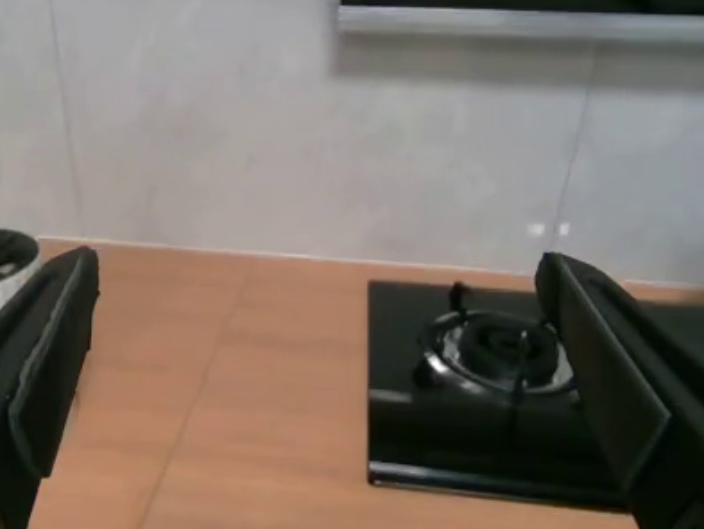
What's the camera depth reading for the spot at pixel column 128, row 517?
Approximately 47.8 centimeters
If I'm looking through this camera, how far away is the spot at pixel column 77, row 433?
Approximately 55.6 centimeters
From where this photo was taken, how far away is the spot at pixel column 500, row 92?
Approximately 86.9 centimeters
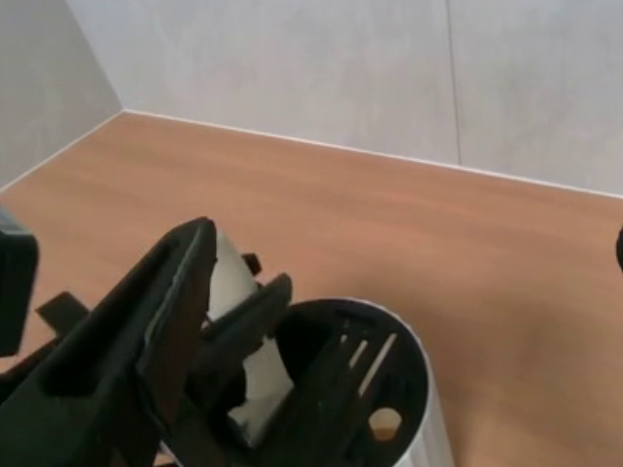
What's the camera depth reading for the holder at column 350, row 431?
Approximately 30.2 centimeters
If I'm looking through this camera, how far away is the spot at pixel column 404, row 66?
Approximately 72.9 centimeters
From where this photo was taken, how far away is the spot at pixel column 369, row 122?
Approximately 84.4 centimeters
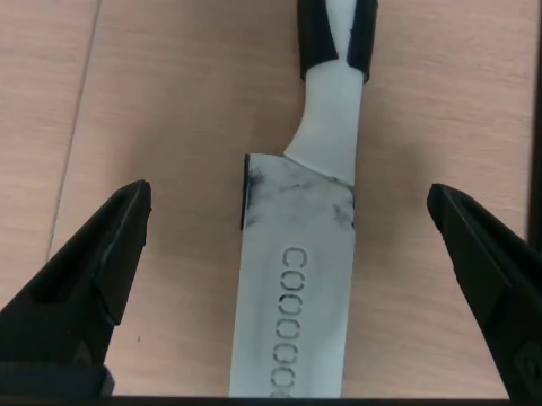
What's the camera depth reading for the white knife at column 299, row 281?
Approximately 14.4 centimeters
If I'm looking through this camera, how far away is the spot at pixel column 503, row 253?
Approximately 9.6 centimeters
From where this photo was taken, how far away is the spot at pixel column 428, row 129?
Approximately 16.9 centimeters
